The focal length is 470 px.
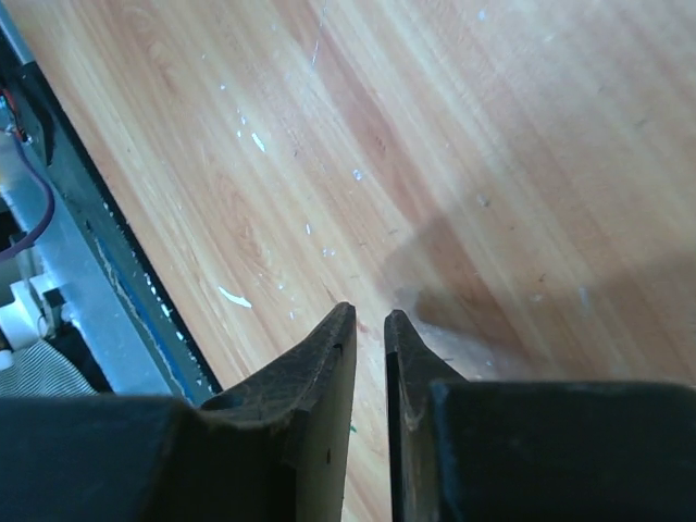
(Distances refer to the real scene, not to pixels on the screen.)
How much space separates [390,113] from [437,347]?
0.241 feet

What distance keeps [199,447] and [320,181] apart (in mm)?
127

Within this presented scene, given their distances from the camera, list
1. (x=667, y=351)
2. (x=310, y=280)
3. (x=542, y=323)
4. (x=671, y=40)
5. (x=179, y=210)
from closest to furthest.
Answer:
(x=671, y=40) → (x=667, y=351) → (x=542, y=323) → (x=310, y=280) → (x=179, y=210)

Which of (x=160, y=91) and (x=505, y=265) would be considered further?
(x=160, y=91)

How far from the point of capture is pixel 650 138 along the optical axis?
0.08m

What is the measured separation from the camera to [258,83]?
0.542ft

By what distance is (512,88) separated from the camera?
96 mm

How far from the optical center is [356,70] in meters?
0.13

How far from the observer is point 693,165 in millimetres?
76

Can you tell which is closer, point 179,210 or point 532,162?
point 532,162

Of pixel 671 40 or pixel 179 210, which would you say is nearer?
pixel 671 40

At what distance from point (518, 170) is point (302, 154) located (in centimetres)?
8.2

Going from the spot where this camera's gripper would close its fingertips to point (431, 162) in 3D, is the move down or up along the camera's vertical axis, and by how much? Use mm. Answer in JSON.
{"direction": "up", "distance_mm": 43}

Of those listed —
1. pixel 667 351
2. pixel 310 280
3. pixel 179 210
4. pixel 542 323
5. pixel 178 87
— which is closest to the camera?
pixel 667 351

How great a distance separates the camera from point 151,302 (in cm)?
40.6

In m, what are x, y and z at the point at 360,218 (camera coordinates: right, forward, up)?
(0.004, 0.152, 0.014)

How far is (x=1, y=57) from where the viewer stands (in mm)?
413

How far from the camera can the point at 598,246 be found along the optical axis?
94 millimetres

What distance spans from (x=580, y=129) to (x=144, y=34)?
0.20 meters

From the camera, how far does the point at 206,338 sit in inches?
13.00

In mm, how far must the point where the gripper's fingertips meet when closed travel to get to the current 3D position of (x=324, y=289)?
41

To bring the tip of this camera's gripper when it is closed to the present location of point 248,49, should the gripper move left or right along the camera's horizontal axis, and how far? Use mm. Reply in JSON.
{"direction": "left", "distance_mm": 41}

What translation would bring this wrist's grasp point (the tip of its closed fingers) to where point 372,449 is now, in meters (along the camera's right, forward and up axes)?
(0.004, 0.062, -0.068)

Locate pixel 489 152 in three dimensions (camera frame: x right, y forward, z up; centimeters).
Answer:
(3.3, 10.6, 2.5)

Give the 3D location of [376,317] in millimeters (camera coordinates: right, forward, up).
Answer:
(11, 167, -20)

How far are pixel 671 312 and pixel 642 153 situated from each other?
33mm

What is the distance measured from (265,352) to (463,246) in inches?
6.48
